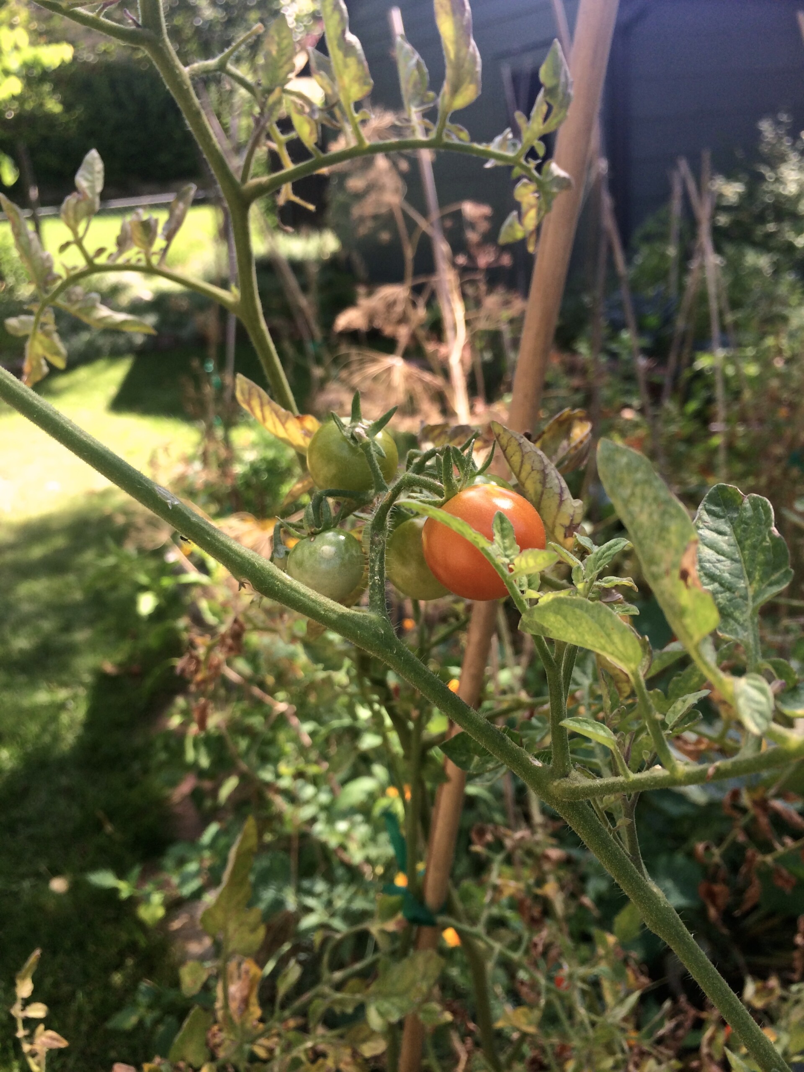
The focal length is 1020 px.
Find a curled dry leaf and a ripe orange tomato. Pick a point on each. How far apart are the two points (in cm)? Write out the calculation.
Curled dry leaf: at (542, 485), depth ~ 25.9 cm
Ripe orange tomato: at (467, 556), depth ~ 25.8 cm
Difference across the image ~ 2.6 cm
Depth difference = 25.9 - 25.8 = 0.1 cm
Distance = sqrt(difference across the image**2 + depth difference**2) = sqrt(2.6**2 + 0.1**2) = 2.6 cm
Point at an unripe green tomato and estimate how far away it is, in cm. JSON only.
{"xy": [346, 460], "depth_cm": 29.4}
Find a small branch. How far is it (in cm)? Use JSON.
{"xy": [372, 150], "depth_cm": 32.6}
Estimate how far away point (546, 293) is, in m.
0.38
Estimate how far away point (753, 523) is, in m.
0.23
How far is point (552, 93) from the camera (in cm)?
32.0
